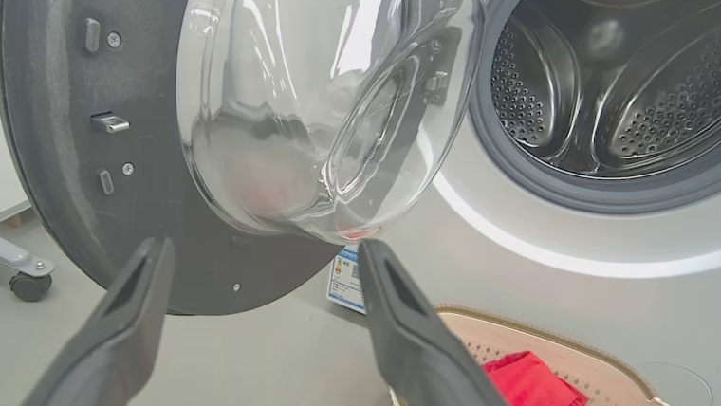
**Compute the depth of the white washing machine at 661,251 in camera coordinates. I need it in centimeters. Tell me briefly.**
It's about 60.7 cm away.

**the spot at 606,310 further than 100 cm from cam**
No

**Work out how far the spot at 700,175 is from the white washing machine at 661,251. I need it in centimeters. Tell me briefly.**
About 9.9 cm apart.

**Find the real distance, not the image one, between the spot at 700,160 and the spot at 175,364. I need it in centimeters. Tell me briefly.**
Somewhere around 67.0 cm.

